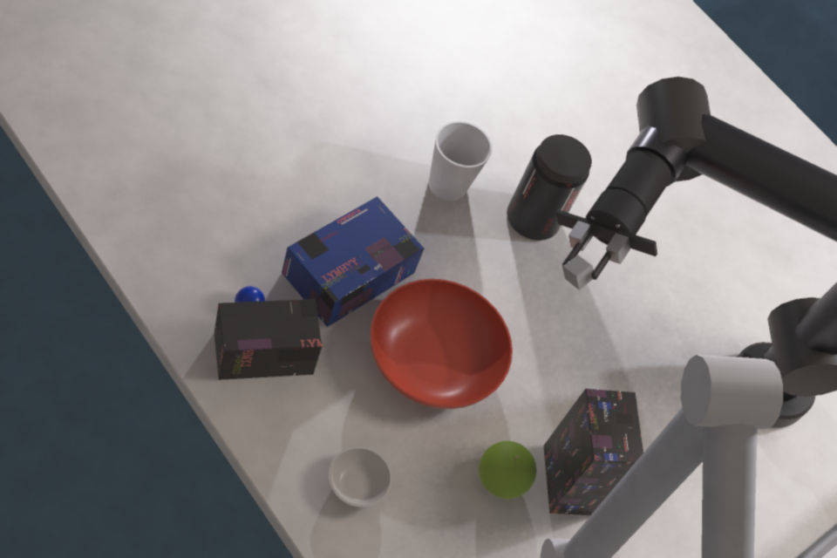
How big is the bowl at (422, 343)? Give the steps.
True size ≈ 18.5 cm
Opposite edges: (370, 343), (511, 343)
Apparent size = 511 - 370 = 141 px
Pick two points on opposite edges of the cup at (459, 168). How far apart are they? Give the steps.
True size ≈ 11.2 cm
Opposite edges: (454, 200), (467, 122)
Apparent size = √((467 - 454)² + (200 - 122)²) = 79 px
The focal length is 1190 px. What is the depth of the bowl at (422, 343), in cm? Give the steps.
Distance = focal length × true size / apparent size = 1190 × 18.5 / 141 = 156.1 cm
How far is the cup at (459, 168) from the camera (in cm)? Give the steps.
Distance = focal length × true size / apparent size = 1190 × 11.2 / 79 = 168.7 cm
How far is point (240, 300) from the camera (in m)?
1.528
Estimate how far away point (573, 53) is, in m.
1.942
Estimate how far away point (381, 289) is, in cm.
160.3
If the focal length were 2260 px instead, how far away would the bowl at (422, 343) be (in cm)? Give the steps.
Distance = focal length × true size / apparent size = 2260 × 18.5 / 141 = 296.5 cm
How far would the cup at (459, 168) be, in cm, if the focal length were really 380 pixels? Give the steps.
Distance = focal length × true size / apparent size = 380 × 11.2 / 79 = 53.9 cm
